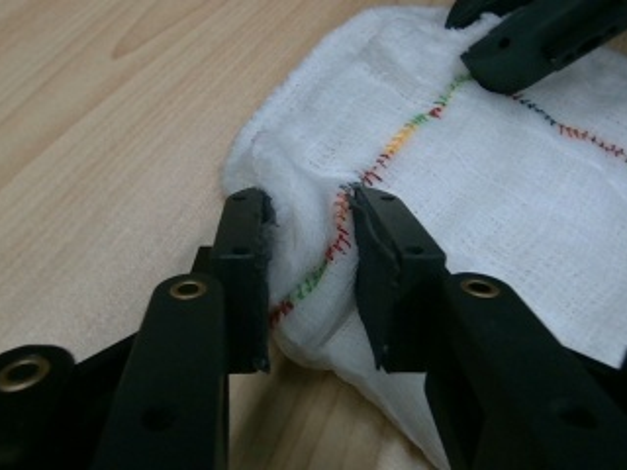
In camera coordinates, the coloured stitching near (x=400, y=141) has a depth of 11 cm.
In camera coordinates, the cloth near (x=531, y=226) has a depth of 11 cm.
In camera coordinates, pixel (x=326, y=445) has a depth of 10 cm.
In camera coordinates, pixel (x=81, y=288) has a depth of 10 cm.
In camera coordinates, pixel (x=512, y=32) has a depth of 12 cm.
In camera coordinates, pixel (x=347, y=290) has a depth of 9 cm.
